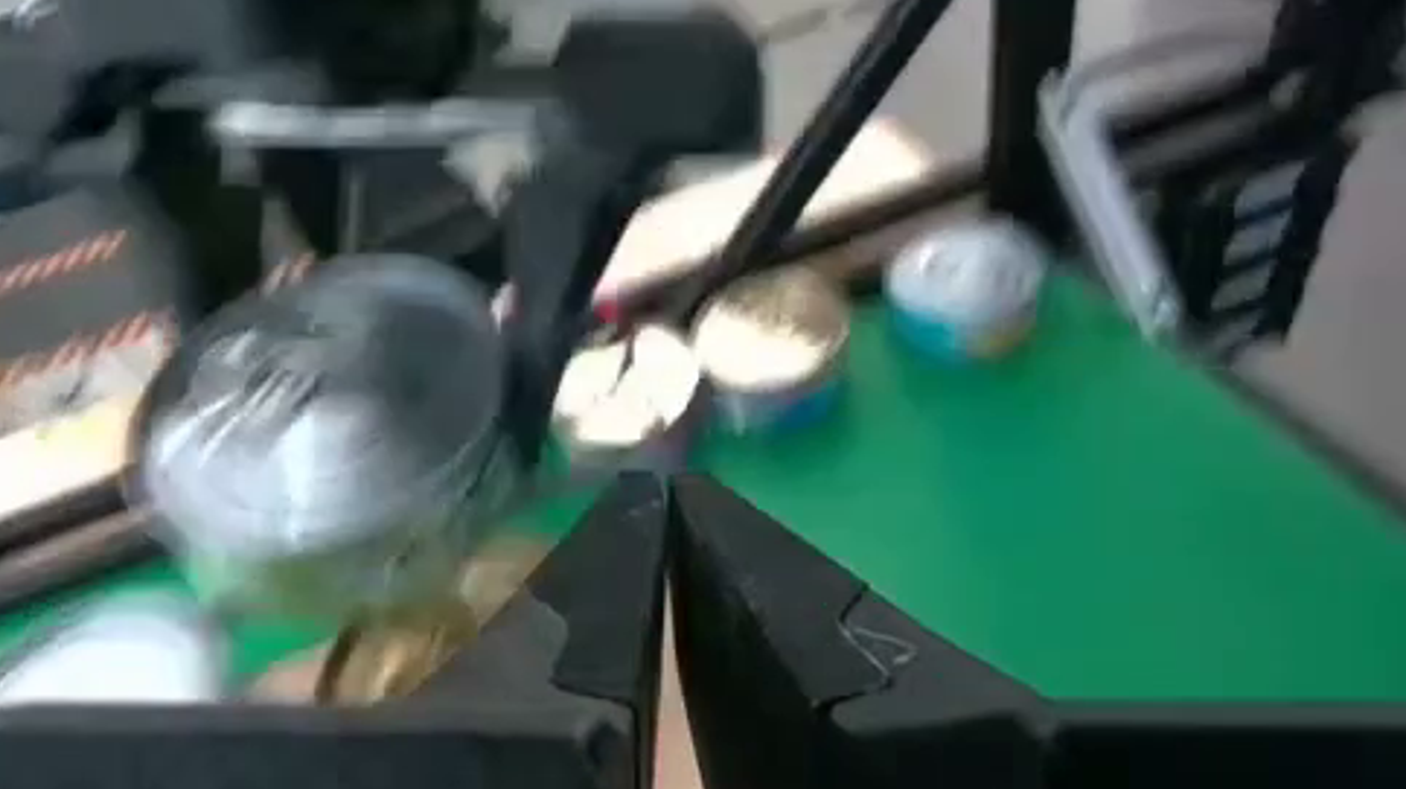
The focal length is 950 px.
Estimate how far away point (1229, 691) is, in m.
0.362
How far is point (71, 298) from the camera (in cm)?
253.9
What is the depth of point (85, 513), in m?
0.582
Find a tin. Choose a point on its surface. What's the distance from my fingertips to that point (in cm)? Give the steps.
Where the fingertips would meet: pixel (665, 509), depth ≈ 11.0 cm
Tin: pixel (775, 321), depth ≈ 53.0 cm
Forward = object depth - fingertip depth = 53.0 - 11.0 = 42.0 cm
Right of the fingertips ≈ 10.1 cm
Down from the fingertips ≈ -3.2 cm
Total distance = √(forward² + right² + down²) = √(42.0² + 10.1² + (-3.2)²) = 43.3 cm
